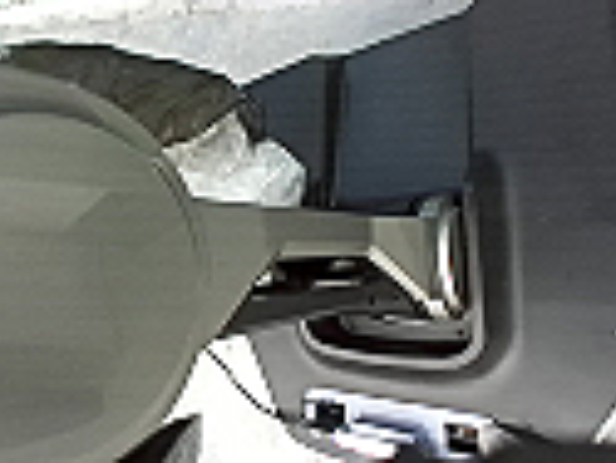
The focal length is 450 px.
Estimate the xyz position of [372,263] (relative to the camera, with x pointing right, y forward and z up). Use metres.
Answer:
(0.047, 0.336, -0.024)

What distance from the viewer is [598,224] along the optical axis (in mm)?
407

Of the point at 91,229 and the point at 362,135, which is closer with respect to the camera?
the point at 91,229

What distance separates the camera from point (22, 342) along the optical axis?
11.7cm

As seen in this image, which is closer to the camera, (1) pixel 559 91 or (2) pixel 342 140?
(1) pixel 559 91

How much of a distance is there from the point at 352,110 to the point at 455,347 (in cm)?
30.5

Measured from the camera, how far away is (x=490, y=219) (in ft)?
1.452

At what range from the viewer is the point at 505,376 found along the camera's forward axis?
41.6 centimetres

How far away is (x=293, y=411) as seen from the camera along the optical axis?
54.4 cm

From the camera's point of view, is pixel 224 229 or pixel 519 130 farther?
pixel 519 130

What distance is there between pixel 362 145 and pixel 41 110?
444 millimetres

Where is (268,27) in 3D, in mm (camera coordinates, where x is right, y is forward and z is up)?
(-85, 953, 441)

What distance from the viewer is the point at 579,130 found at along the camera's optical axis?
418 mm

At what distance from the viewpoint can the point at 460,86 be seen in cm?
47.0

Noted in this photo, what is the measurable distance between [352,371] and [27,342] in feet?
1.504

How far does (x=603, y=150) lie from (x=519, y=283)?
137mm

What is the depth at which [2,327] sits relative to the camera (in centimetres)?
11.4

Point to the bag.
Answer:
[243, 165]
